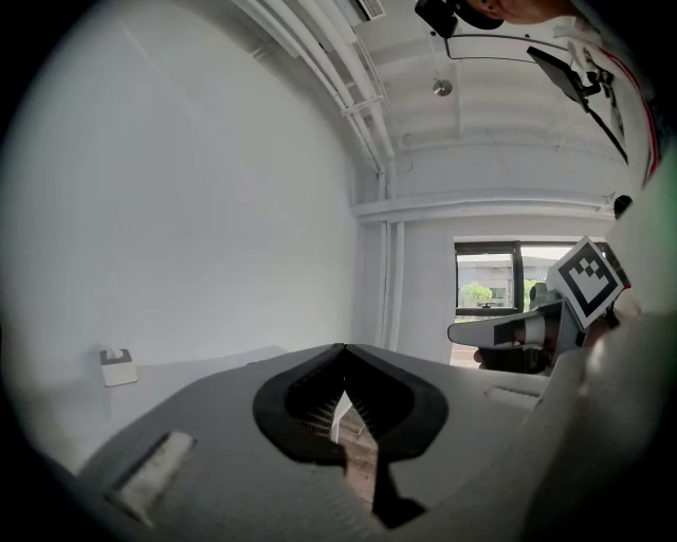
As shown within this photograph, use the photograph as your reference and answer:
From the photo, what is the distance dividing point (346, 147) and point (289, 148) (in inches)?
43.92

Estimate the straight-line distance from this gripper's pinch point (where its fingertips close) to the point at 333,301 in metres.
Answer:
1.358

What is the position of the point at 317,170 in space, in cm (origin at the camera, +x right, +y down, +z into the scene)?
(-18.1, -83.1, 123.8)

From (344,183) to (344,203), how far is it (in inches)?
9.61

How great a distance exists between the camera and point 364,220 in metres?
1.898

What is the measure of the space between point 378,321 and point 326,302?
731 millimetres

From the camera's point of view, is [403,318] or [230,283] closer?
[230,283]

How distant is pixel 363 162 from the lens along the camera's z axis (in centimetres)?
215.5

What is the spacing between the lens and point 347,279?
5.490 feet

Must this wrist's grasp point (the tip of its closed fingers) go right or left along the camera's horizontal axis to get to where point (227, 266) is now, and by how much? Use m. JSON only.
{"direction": "left", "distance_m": 0.519}

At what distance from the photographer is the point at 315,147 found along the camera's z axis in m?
1.200

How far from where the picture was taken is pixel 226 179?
61.5 cm

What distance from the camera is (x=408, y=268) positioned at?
1794mm

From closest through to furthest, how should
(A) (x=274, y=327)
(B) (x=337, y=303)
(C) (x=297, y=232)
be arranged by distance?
(A) (x=274, y=327) → (C) (x=297, y=232) → (B) (x=337, y=303)

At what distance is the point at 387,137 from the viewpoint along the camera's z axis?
136.8 cm

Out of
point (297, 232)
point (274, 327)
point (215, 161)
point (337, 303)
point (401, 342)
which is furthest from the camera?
point (401, 342)

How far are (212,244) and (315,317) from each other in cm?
87.4

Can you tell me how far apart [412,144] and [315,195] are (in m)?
1.788

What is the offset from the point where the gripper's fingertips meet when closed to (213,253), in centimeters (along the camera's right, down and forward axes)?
(-55.6, -11.6, 47.9)

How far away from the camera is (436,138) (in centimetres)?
168.6

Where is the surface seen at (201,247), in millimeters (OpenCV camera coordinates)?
(-574, -87, 543)

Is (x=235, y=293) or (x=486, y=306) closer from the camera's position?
(x=235, y=293)

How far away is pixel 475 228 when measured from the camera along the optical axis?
153.6cm

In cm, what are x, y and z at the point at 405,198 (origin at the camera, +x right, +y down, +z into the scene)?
(67.0, -70.0, 146.7)

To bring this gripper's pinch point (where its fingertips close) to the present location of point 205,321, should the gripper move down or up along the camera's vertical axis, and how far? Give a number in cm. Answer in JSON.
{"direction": "down", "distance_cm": 17.5}

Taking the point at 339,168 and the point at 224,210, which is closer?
the point at 224,210

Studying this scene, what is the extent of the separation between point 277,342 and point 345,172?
1.805 metres
